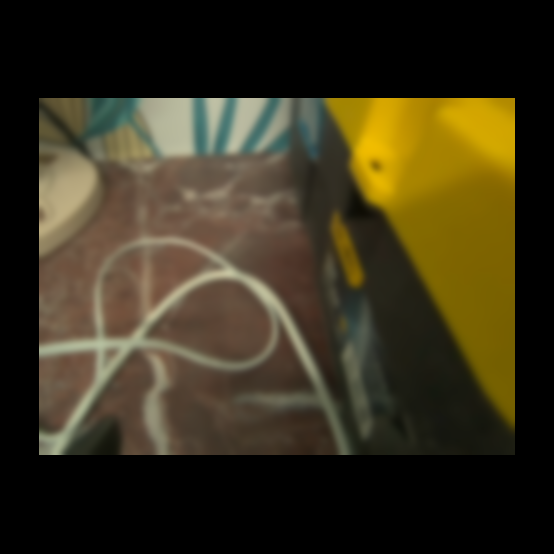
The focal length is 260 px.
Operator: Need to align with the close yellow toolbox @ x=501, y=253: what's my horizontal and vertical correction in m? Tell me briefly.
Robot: It needs 0.051 m right and 0.069 m up.
